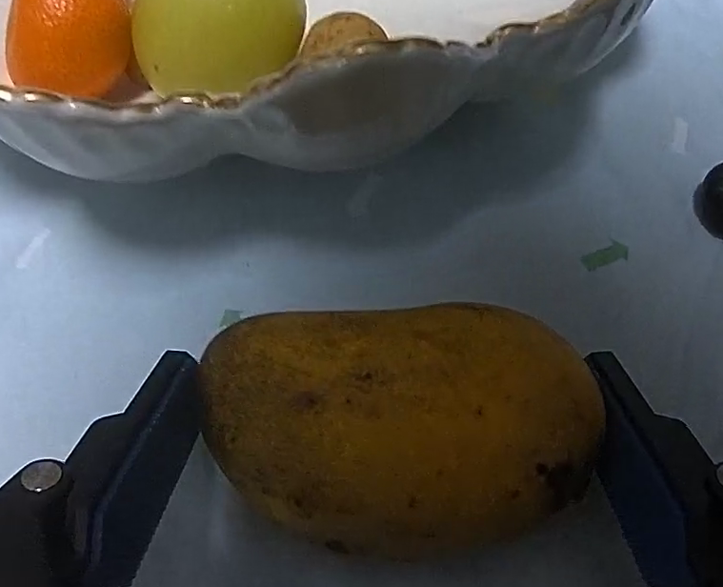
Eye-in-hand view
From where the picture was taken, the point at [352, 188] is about 0.15 metres away.
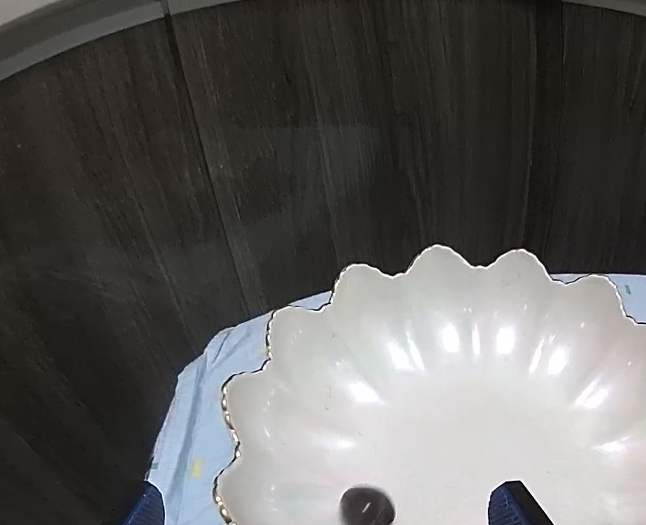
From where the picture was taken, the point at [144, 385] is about 0.40 metres away.
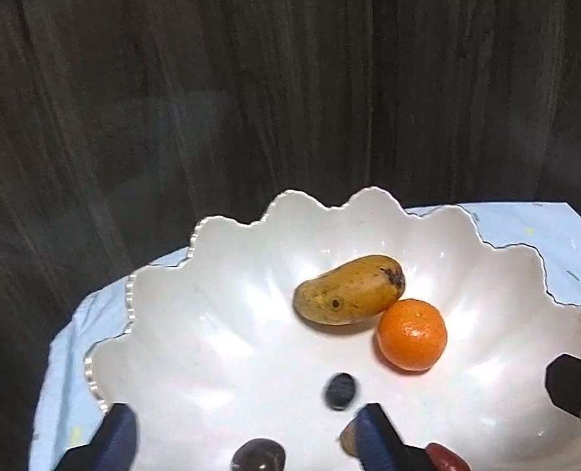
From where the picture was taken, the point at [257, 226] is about 0.28 metres away.
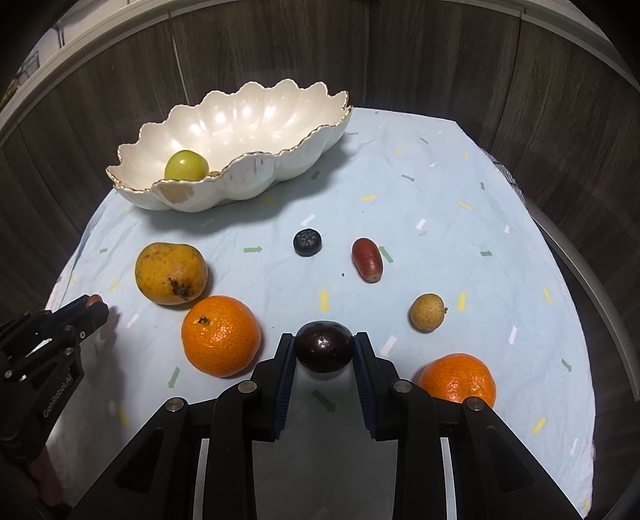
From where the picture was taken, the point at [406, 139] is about 0.29 metres away.
